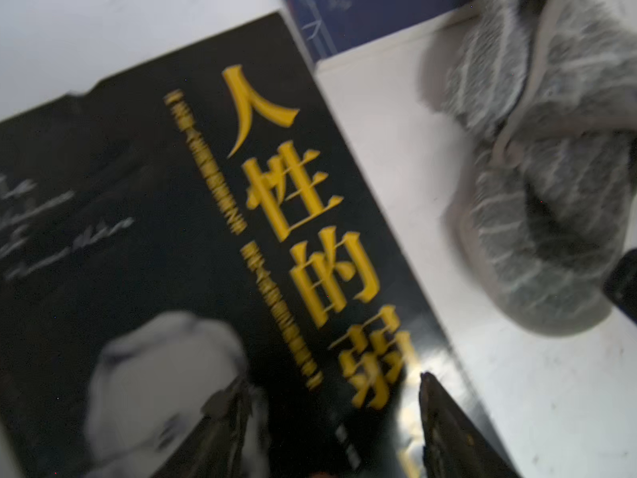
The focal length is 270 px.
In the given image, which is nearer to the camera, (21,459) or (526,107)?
(21,459)

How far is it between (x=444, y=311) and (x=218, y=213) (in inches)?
4.38

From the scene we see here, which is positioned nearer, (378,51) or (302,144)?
(302,144)

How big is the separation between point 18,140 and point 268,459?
0.467 feet

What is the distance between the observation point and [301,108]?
4.49 inches

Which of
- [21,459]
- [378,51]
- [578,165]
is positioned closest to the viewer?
[21,459]

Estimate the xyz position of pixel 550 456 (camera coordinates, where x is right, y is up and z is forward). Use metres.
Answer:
(0.114, -0.100, 0.126)

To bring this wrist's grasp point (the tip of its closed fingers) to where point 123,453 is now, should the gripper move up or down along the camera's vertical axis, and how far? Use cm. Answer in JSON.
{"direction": "down", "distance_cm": 1.9}

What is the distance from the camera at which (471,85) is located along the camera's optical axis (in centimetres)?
11.8

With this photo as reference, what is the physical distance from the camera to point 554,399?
0.425 feet

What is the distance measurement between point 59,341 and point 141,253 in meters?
0.04

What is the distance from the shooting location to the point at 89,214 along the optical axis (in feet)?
0.34

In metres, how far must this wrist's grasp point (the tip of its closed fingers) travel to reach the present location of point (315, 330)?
0.02

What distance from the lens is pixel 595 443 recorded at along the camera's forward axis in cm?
13.0

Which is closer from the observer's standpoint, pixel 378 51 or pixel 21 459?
pixel 21 459

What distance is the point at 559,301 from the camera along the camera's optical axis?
108 millimetres

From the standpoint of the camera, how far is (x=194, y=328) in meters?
0.10

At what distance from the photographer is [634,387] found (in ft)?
0.45

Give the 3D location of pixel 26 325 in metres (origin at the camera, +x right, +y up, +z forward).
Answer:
(-0.099, -0.027, 0.096)

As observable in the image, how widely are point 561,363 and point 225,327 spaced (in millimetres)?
165

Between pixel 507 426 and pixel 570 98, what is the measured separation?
0.14 metres

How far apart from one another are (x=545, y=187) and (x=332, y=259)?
0.10 m

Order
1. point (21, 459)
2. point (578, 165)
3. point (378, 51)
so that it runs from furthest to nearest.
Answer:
point (378, 51) → point (578, 165) → point (21, 459)

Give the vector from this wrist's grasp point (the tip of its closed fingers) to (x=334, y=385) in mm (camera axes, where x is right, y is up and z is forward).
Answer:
(2, -4, 8)

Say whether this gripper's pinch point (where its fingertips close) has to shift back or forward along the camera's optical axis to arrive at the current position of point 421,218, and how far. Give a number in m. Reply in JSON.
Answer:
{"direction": "forward", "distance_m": 0.038}

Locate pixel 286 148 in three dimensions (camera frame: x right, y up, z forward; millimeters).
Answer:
(-13, 35, 112)

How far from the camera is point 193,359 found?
0.10m
